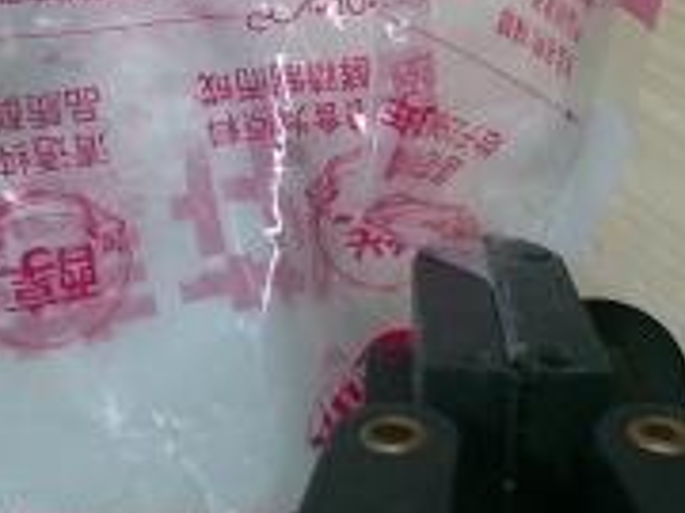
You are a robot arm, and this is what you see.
Prompt: Please compute the straight-line distance between the spot at x=572, y=366 and the spot at x=572, y=454. (Unit: cm)
Response: Around 0.9 centimetres

Prompt: The spot at x=572, y=366 is less than 5.8 centimetres from camera, true? Answer yes or no.
Response: No

Prompt: Could you tell me how far apart the spot at x=671, y=112 and the spot at x=435, y=435 really are in cm?
Response: Around 22.1 centimetres

Prompt: Compare the depth of the spot at x=671, y=112 and the spot at x=492, y=507. Which is farther?
Response: The spot at x=671, y=112

Prompt: Estimate the distance from the camera to the spot at x=572, y=454. (Unit: cm)
Response: Around 8.2 centimetres

Prompt: Find the real distance, not the image one, between the spot at x=492, y=507 and the spot at x=340, y=457. (Unit: cm)
Response: Around 2.2 centimetres

Prompt: Report the depth value at the spot at x=435, y=435. (Unit: cm)
Response: Around 7.4 centimetres

